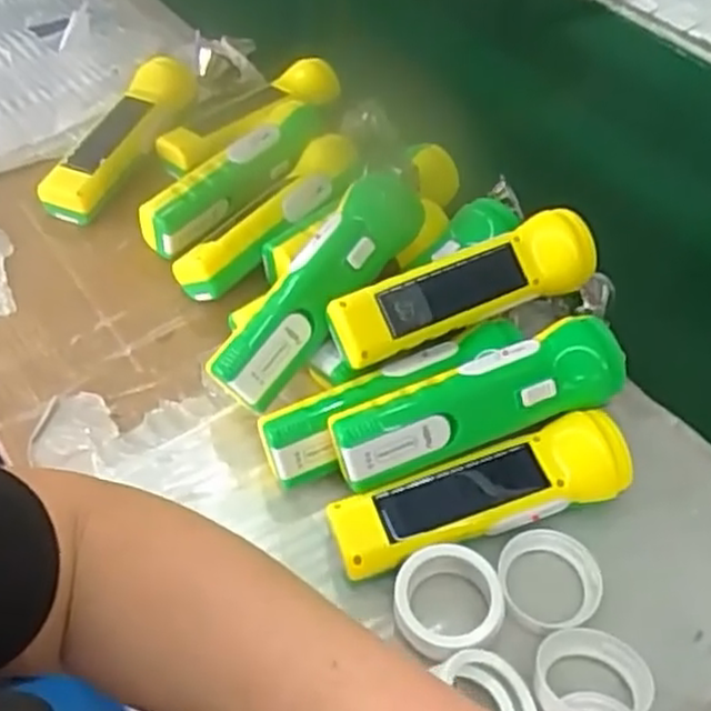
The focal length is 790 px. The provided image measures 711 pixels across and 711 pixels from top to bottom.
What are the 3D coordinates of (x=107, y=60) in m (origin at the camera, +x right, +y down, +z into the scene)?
(-0.228, -0.271, 0.726)

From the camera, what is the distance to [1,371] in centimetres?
50.2

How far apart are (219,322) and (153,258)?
0.260ft

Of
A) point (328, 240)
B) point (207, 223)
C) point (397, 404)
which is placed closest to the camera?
point (397, 404)

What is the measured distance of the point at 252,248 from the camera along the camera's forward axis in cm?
53.5

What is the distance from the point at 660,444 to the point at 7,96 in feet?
1.952

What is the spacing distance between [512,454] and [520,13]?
838 millimetres

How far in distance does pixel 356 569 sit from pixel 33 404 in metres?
0.234

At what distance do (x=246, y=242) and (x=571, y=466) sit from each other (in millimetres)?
258

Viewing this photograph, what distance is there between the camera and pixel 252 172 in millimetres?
583

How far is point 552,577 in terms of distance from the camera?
0.427 metres

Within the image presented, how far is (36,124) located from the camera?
26.13 inches

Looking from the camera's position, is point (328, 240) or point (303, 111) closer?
point (328, 240)

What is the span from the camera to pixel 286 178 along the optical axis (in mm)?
583

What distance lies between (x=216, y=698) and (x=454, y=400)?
0.668ft

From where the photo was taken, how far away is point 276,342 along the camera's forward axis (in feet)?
1.490

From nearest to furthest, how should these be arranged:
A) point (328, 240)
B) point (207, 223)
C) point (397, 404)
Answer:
point (397, 404) < point (328, 240) < point (207, 223)

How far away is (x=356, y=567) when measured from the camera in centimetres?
40.1

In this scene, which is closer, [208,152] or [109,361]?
[109,361]

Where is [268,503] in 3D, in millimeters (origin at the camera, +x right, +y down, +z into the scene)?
(-49, 84, 446)

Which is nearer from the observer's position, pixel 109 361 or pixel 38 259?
pixel 109 361

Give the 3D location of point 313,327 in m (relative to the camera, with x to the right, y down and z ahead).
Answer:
(-0.025, -0.017, 0.469)

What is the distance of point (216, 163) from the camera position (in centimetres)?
58.0
